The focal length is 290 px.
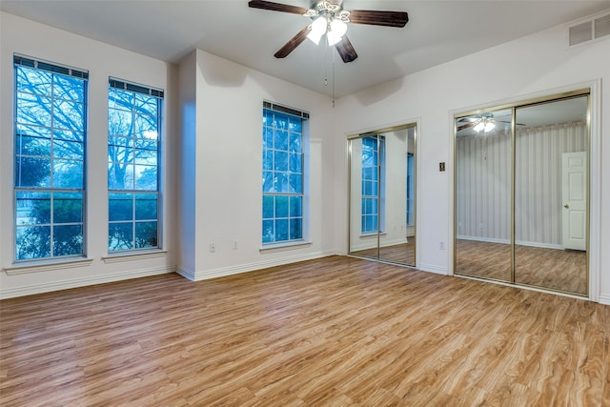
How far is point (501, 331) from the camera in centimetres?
240

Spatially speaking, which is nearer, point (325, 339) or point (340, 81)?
point (325, 339)

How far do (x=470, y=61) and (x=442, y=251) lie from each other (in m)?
2.65

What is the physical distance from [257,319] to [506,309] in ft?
8.04

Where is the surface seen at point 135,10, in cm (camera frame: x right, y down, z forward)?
(-180, -204, 308)

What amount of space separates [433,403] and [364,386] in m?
0.37

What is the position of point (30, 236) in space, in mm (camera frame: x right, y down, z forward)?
(-3163, 384, 3334)

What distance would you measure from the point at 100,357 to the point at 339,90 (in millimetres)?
4965

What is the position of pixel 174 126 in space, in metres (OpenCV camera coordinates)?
(-1.94, -1.15, 4.31)

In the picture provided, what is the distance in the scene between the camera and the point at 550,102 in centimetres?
340

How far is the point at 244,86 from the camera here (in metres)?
4.35

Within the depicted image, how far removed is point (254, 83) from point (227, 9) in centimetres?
143

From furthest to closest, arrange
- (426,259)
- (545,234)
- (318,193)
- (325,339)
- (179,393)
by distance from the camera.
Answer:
(318,193), (426,259), (545,234), (325,339), (179,393)

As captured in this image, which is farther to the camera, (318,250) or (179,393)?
(318,250)

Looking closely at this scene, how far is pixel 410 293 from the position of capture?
11.1ft

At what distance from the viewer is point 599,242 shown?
304 centimetres

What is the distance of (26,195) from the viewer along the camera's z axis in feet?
10.8

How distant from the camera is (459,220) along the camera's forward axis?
13.7 feet

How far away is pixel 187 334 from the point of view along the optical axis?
233cm

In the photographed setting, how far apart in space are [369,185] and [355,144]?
82cm

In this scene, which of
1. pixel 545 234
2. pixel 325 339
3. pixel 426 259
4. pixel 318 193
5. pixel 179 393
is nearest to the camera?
pixel 179 393

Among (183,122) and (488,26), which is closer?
(488,26)

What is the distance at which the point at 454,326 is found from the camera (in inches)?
98.2
